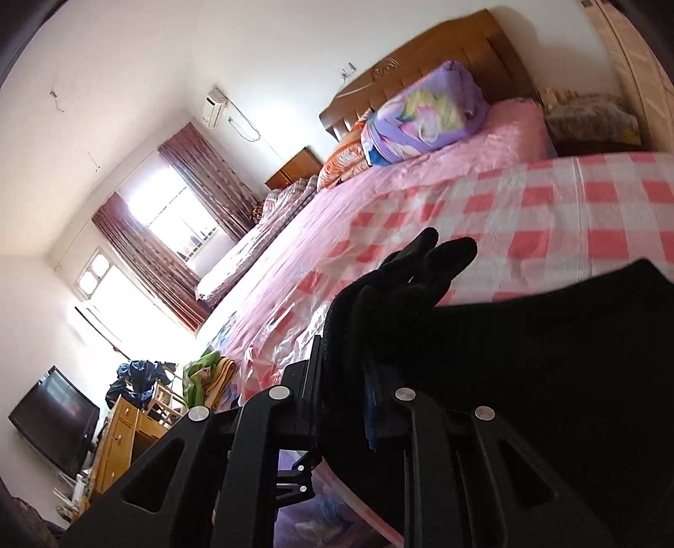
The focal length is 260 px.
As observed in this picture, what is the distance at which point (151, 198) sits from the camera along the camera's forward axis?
3.349 metres

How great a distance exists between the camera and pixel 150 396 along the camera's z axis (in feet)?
7.007

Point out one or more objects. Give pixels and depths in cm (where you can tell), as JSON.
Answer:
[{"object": "black fabric", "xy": [506, 358], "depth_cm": 19.1}, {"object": "wooden desk", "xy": [122, 434]}, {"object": "TV", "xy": [55, 422]}]

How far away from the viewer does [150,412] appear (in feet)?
6.588

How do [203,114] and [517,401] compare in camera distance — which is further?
[203,114]

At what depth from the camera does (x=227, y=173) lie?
3809 mm

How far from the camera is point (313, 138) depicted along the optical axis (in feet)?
8.214

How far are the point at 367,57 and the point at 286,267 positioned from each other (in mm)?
1665

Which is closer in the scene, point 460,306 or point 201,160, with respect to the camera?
point 460,306

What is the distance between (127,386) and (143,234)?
235.4cm

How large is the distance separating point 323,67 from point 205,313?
3.687 meters

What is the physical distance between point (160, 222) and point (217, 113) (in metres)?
1.972

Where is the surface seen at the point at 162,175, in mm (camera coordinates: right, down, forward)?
(-2933, -1723, 3367)

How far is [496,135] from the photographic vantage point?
0.768 metres

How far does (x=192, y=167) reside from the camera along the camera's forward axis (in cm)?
351.0

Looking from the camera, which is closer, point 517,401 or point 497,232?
point 517,401

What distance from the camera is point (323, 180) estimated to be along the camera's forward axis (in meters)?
1.840

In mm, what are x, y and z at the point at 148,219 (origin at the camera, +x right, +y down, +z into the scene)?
(-3122, -978, 3372)
